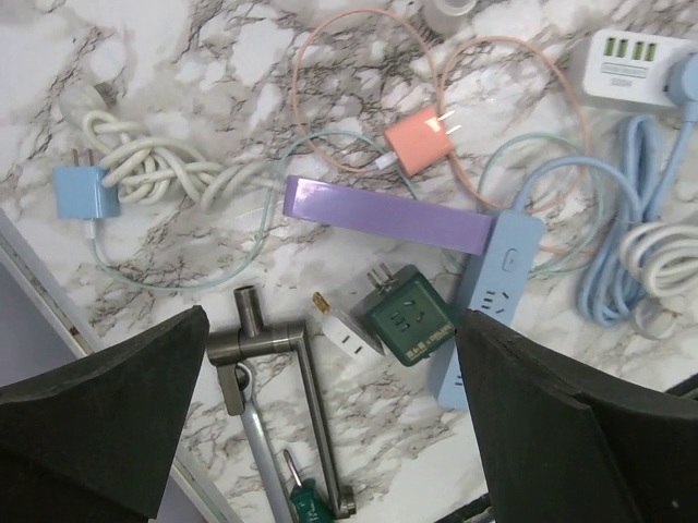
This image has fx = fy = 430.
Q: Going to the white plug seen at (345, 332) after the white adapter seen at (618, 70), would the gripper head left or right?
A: left
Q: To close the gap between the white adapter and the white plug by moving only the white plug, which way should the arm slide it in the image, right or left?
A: right
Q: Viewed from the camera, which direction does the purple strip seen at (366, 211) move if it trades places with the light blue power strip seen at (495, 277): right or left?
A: right
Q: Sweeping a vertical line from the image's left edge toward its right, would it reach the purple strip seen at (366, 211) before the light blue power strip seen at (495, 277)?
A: yes
